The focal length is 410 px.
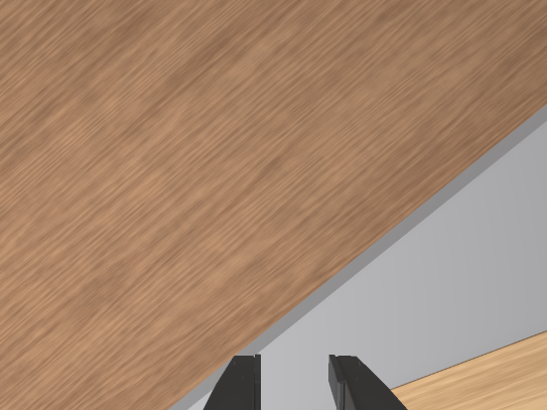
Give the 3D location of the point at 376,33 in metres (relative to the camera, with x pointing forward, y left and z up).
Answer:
(0.915, -0.231, 0.386)

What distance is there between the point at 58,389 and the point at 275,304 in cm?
56.3

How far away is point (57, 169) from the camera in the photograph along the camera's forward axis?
0.933 meters

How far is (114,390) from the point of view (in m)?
0.979

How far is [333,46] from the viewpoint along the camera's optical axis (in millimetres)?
917

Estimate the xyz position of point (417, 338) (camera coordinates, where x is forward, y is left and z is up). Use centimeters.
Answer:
(24.3, -8.4, -7.8)

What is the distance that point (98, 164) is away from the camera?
3.060ft

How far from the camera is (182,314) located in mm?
965

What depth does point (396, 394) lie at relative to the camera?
9.64 inches

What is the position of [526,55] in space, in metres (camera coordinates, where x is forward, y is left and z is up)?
(0.924, -0.566, 0.335)

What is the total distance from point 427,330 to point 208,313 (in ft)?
2.575

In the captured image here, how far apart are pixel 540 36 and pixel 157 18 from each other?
862 millimetres

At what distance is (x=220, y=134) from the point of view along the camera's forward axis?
0.930 metres

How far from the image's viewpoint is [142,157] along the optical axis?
0.933 meters

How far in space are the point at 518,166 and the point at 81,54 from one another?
0.948 meters

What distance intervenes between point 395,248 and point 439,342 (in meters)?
0.061

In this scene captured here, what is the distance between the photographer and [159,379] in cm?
97.8

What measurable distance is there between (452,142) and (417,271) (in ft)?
2.595
